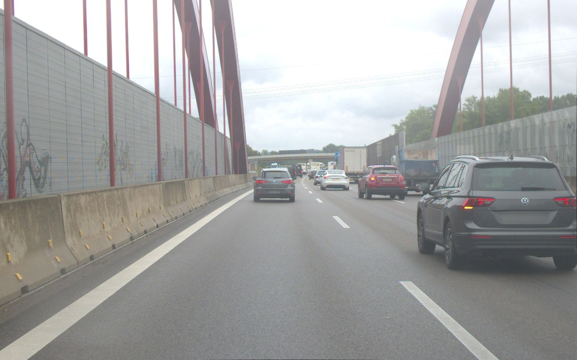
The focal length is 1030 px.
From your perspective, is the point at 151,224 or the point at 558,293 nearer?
the point at 558,293

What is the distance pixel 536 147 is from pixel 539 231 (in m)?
44.9

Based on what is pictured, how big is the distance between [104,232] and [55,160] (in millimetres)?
8932

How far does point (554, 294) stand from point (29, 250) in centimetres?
617

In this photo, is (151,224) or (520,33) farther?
(520,33)

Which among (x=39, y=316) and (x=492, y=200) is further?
(x=492, y=200)

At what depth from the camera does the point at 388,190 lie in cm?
4607

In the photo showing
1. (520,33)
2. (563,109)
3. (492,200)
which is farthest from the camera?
(520,33)

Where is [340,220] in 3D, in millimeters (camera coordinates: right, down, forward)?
(1476, 1193, 28201)

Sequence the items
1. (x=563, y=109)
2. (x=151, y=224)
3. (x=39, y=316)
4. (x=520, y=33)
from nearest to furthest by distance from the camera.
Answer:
(x=39, y=316) < (x=151, y=224) < (x=563, y=109) < (x=520, y=33)

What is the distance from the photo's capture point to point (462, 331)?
938cm

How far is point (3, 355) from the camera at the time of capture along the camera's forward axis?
26.4 ft

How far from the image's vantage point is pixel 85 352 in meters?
8.23

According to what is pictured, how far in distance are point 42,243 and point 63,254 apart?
0.98 meters

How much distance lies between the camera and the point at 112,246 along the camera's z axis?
53.2ft

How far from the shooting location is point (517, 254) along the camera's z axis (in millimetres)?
12707

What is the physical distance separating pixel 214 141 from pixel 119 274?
43.0 meters

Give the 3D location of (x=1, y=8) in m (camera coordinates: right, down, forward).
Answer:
(-5.63, -3.30, 20.34)

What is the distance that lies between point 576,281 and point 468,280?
1384mm

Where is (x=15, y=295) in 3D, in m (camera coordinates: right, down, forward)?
(-2.76, 1.21, 10.50)

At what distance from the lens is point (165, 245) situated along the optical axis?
18.9 m

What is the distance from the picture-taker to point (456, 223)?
14.7 metres

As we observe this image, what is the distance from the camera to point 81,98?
27909 mm
